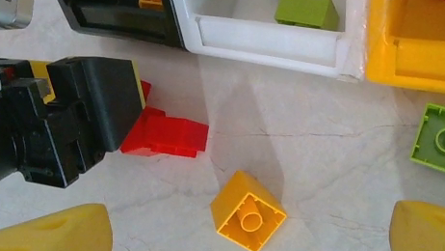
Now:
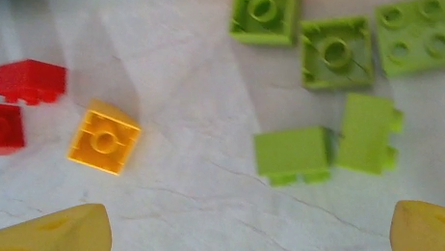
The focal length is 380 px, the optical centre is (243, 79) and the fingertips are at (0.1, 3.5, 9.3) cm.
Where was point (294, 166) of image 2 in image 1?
out of view
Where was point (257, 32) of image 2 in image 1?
[437, 160]
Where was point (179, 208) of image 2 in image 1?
out of view
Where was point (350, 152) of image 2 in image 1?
out of view
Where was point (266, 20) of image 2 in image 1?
out of view
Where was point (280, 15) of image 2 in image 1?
out of view
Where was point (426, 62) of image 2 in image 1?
out of view
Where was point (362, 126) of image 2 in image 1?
out of view
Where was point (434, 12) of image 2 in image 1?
out of view
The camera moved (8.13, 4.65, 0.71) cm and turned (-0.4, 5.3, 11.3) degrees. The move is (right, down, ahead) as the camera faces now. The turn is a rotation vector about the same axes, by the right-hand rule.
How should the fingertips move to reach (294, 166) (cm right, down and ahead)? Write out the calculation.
Match in image 1: out of view, so can't triangulate
Estimated depth: about 16.4 cm
Right of the camera = (x - centre x) * depth / focal length = (294 - 243) * 16.4 / 380 = 2.2 cm
Down from the camera = (y - centre y) * depth / focal length = (166 - 79) * 16.4 / 380 = 3.8 cm
Offset = (right, down, depth) - fingertips = (2.2, 3.8, 16.4) - (0.1, 3.5, 9.3) = (2.1, 0.3, 7.1) cm
If I closed now, would that point be between the fingertips? no
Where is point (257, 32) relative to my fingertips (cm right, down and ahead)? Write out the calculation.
Match in image 1: (437, 160)
Lens distortion: small
With the camera's turn undone = (437, 160) rotated by (0.4, -5.3, -11.3) degrees = (406, 119)
Shift in x = 406 - 257 = 149 px
Pixels from centre = 406 - 243 = 163 px
Depth = (focal length * move right - pixels from centre * move ahead) / shift = (380 * 8.13 - 163 * 0.71) / 149 = (3089.4 - 115.73) / 149 = 2973.67 / 149 = 20.0 cm
Right of the camera = (x - centre x) * depth / focal length = (257 - 243) * 20.0 / 380 = 0.7 cm
Down from the camera = (y - centre y) * depth / focal length = (32 - 79) * 20.0 / 380 = -2.5 cm
Offset = (right, down, depth) - fingertips = (0.7, -2.5, 20.0) - (0.1, 3.5, 9.3) = (0.6, -6.0, 10.7) cm
If I closed now, would that point be between the fingertips? no
